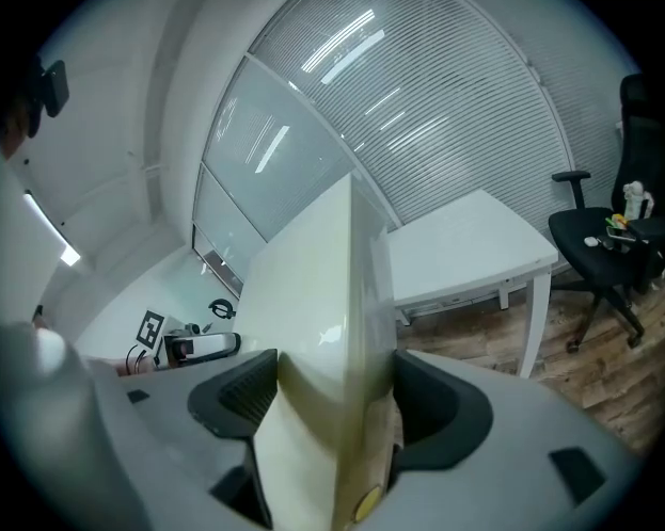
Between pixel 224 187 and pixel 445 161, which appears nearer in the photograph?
pixel 445 161

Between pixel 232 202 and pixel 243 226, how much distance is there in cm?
26.3

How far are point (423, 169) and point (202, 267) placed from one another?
3364mm

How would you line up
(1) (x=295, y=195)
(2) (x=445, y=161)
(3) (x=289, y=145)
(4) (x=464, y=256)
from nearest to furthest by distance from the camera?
(4) (x=464, y=256) → (2) (x=445, y=161) → (3) (x=289, y=145) → (1) (x=295, y=195)

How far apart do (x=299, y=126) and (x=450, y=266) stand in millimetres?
1042

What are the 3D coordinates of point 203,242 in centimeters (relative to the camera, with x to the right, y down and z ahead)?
(-210.6, -37.9, 221.7)

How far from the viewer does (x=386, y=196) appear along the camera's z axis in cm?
83.3

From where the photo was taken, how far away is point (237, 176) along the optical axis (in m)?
1.153

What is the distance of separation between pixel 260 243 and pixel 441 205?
1.487 m

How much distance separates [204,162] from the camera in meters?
1.204

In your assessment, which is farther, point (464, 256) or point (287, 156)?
point (287, 156)

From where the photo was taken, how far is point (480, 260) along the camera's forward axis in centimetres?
29.7

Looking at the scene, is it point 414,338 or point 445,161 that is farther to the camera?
point 414,338

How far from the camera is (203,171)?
50.01 inches

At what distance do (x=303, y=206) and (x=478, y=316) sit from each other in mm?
1461

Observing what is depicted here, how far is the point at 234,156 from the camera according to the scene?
1.047 m

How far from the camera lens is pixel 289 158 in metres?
0.908

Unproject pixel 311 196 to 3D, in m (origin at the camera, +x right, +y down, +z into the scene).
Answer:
(-0.142, -0.456, 1.014)

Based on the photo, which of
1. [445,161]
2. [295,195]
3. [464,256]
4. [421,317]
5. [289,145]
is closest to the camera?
[464,256]

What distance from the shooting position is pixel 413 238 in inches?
24.45

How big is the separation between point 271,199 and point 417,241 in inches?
42.03

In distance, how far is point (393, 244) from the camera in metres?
0.708

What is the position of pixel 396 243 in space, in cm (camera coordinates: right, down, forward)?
(28.9, -9.9, 69.4)
